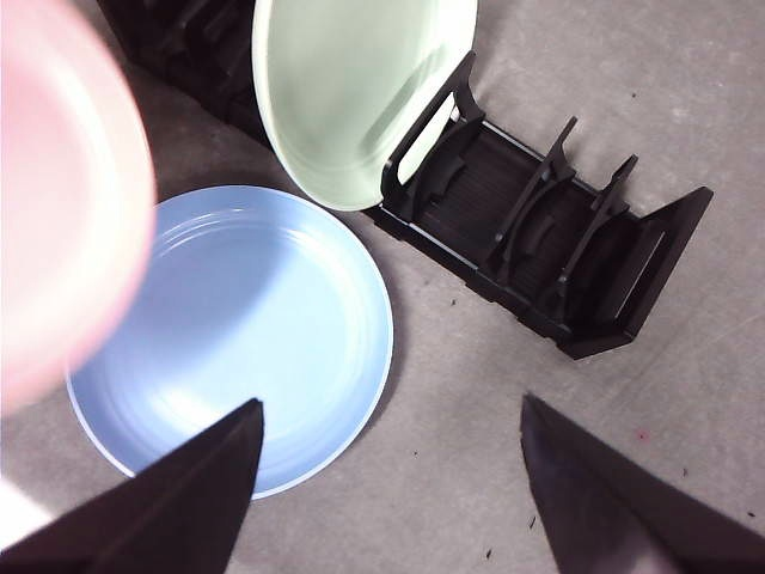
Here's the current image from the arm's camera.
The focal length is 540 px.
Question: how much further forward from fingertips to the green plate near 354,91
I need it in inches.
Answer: 10.4 in.

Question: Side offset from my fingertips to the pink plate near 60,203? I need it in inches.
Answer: 6.1 in to the left.

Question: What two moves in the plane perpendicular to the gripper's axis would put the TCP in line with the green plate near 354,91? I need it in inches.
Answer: 1.0 in to the left, then 2.5 in up.

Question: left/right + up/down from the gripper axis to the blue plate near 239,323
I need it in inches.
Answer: 4.1 in to the left, then 3.3 in down.

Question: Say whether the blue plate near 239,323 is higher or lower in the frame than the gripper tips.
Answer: Higher.

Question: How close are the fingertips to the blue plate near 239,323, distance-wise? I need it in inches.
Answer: 10.3 in.

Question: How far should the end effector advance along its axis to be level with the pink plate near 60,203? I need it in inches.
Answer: 5.6 in.

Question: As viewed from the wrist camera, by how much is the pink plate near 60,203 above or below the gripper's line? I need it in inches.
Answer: 0.7 in up.

